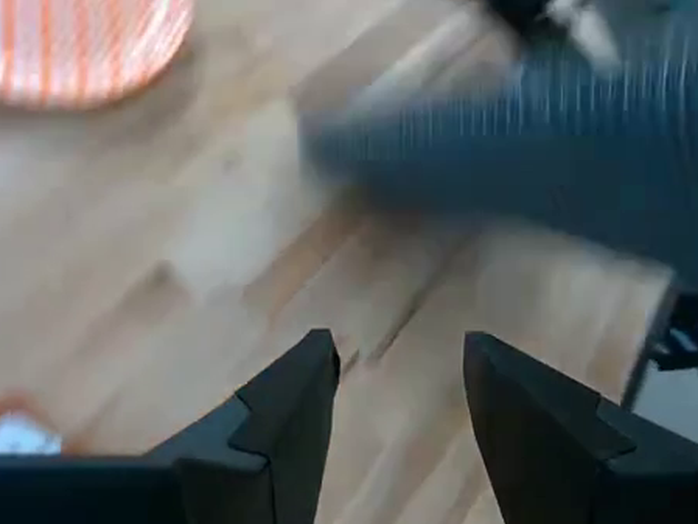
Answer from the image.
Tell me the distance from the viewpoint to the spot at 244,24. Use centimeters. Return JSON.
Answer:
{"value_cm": 46.0}
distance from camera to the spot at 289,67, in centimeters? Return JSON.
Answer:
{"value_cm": 46.4}
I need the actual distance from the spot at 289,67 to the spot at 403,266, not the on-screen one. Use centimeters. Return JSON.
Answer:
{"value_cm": 21.0}
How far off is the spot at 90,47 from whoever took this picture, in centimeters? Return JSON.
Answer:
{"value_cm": 38.7}
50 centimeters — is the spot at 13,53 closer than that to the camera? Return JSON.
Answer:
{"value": true}
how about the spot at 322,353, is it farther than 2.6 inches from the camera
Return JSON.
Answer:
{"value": true}
